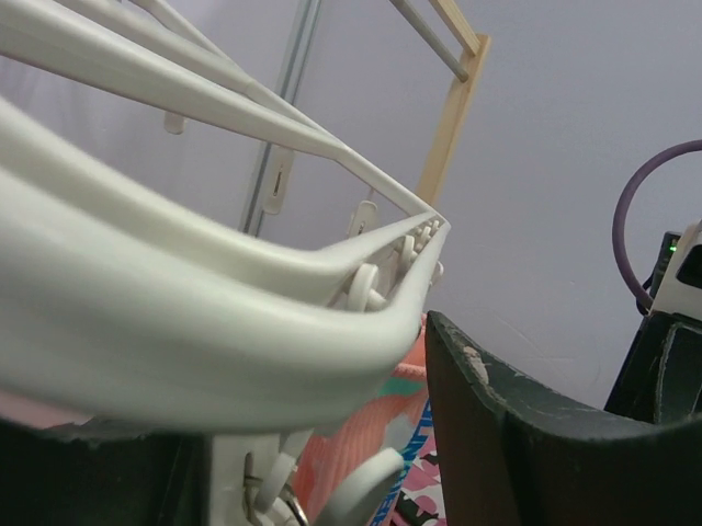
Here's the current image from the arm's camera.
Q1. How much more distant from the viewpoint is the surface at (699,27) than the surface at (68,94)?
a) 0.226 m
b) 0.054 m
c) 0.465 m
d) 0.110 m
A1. a)

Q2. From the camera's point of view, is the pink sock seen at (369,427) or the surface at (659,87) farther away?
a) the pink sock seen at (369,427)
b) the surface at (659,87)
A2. b)

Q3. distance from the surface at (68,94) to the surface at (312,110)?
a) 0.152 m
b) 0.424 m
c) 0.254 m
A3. b)

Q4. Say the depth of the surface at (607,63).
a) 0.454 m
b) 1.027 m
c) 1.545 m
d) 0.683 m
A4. d)

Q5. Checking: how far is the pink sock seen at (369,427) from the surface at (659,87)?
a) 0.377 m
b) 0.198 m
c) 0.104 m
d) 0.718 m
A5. d)

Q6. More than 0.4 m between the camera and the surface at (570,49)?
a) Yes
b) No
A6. a)

